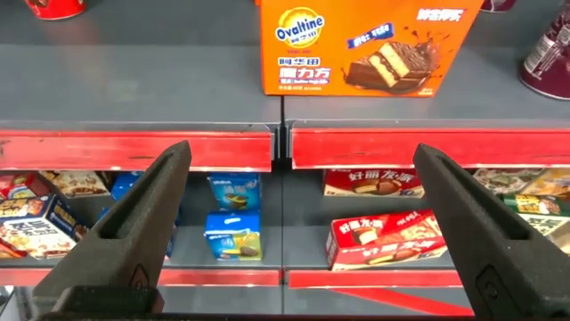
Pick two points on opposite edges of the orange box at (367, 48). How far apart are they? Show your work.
Actual span ≈ 17.7 cm
Edges: (262, 48), (459, 48)
Apparent span = 459 - 262 = 197 px
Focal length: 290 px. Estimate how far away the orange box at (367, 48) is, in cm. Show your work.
Distance = focal length · actual span / apparent span = 290 · 17.7 / 197 = 26.1 cm
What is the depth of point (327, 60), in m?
0.273
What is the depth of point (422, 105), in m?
0.293
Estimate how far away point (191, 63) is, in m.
0.340
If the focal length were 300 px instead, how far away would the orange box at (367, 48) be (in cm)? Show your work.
Distance = focal length · actual span / apparent span = 300 · 17.7 / 197 = 27.0 cm
